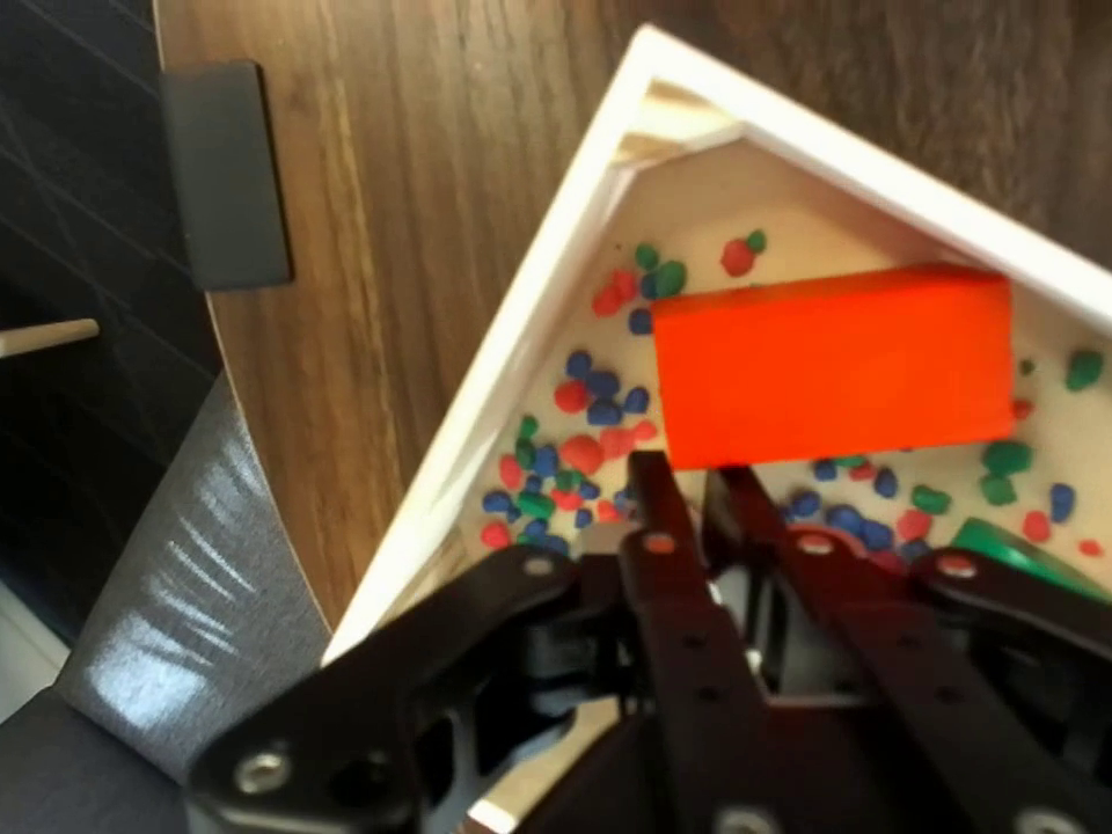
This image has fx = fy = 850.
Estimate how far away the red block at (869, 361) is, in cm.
14.2
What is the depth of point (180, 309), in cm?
138.8
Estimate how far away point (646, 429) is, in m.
0.194
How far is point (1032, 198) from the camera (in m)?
0.166
